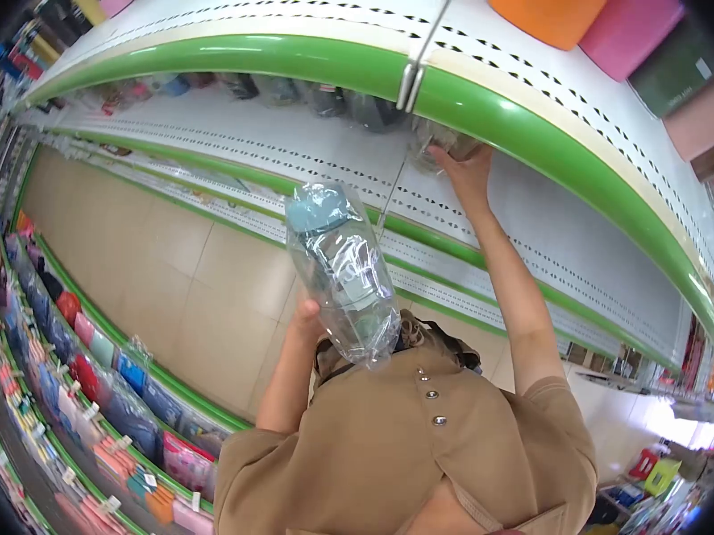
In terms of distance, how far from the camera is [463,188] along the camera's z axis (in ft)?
1.143

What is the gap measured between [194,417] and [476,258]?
1498 millimetres

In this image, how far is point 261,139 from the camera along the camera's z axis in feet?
1.496

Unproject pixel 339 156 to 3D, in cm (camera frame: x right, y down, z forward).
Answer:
(-3.0, -19.4, 44.9)

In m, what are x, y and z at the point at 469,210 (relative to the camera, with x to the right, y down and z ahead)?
(0.160, -0.081, 0.363)

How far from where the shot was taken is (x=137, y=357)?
3.889 ft

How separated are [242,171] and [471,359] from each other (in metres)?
0.577

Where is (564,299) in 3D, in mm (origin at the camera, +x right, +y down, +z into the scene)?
(395, 61, 408)

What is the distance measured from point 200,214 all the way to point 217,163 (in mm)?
1047

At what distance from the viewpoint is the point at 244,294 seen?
1.661 m

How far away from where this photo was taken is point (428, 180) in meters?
0.442

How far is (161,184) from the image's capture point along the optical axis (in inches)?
50.41

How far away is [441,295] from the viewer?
3.888 ft

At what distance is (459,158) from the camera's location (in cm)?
34.0

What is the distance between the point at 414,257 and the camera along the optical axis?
82.5 centimetres
